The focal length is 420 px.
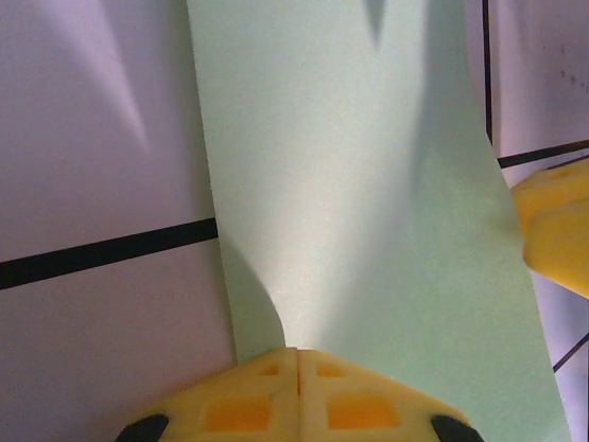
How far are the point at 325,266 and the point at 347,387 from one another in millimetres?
32

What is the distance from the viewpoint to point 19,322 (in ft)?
0.20

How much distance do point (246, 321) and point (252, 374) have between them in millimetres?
12

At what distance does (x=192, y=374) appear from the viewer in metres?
0.08

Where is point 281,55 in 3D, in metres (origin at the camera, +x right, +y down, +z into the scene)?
(-0.003, -0.035, 0.088)

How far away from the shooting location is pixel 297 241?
0.09 metres

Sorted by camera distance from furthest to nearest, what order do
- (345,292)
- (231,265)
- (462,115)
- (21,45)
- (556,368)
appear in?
(556,368) > (462,115) > (345,292) > (231,265) > (21,45)

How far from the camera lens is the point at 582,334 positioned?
0.707ft

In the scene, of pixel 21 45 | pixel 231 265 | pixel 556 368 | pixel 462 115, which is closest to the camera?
pixel 21 45

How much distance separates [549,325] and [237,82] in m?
0.18

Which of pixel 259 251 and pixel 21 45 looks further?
pixel 259 251

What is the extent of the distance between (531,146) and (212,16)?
0.14 m

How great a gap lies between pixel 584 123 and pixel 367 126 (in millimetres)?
150

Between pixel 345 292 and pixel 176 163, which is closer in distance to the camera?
pixel 176 163

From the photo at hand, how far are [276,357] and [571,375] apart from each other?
0.20m

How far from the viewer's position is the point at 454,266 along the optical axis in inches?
5.23

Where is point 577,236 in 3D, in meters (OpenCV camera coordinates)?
(0.068, 0.004, 0.101)

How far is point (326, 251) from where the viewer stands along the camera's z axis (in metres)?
0.10

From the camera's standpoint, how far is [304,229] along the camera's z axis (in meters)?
0.10

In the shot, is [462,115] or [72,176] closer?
[72,176]

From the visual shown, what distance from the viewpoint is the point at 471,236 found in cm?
13.5

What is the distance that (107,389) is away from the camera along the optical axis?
0.07 m

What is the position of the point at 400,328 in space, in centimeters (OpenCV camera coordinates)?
(3.0, 3.0, 12.0)
